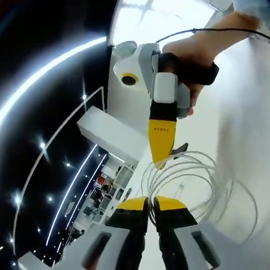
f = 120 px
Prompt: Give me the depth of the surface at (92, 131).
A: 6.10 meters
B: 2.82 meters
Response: B: 2.82 meters

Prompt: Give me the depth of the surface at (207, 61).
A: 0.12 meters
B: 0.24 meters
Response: A: 0.12 meters

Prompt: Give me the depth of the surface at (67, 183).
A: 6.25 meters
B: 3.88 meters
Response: B: 3.88 meters

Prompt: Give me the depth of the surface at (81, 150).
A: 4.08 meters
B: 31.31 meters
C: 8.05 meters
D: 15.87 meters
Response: A: 4.08 meters

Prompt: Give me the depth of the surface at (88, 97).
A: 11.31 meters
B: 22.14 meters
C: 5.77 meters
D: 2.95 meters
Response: D: 2.95 meters

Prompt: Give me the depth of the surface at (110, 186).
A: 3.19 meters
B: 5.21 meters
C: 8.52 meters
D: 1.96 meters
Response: A: 3.19 meters

